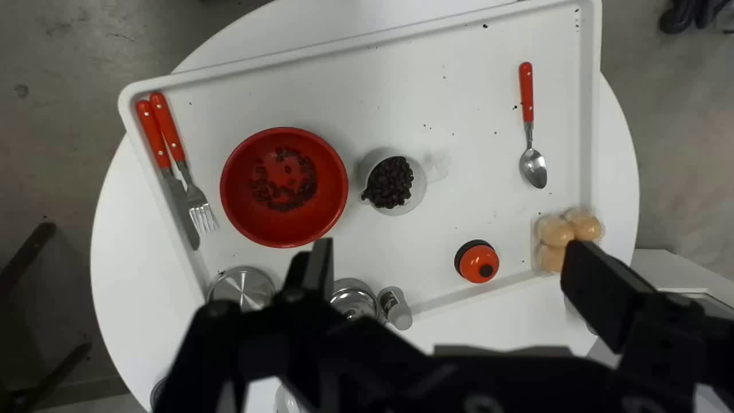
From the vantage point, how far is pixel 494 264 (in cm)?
66.5

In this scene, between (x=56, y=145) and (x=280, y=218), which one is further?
(x=56, y=145)

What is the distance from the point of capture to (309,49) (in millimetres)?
542

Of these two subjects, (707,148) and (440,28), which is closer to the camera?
(440,28)

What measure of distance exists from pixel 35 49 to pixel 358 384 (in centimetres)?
141.3

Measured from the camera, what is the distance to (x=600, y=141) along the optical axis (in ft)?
2.184

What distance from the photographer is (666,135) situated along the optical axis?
158.1 centimetres

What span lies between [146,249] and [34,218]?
3.069ft

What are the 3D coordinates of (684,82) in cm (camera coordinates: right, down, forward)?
(114.8, -45.2, 151.9)

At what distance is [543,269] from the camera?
0.716 m

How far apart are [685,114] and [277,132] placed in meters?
1.680

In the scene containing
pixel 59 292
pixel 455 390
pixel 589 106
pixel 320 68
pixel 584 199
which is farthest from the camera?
pixel 59 292

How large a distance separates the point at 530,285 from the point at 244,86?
573 mm

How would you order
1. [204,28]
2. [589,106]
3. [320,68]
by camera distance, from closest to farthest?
[320,68] < [589,106] < [204,28]

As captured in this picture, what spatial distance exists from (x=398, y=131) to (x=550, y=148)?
0.252 metres

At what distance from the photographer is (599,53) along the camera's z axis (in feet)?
1.960

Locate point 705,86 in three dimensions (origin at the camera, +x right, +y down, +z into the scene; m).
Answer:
(1.237, -0.444, 1.540)

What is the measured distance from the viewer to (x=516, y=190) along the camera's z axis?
67.8cm

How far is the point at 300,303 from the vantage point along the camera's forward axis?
0.112 metres

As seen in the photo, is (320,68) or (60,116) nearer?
(320,68)

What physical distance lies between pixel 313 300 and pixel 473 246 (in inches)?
23.44

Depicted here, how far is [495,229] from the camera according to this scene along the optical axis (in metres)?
0.694

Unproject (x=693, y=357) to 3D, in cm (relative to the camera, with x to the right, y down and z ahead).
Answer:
(6.9, 3.2, 8.9)
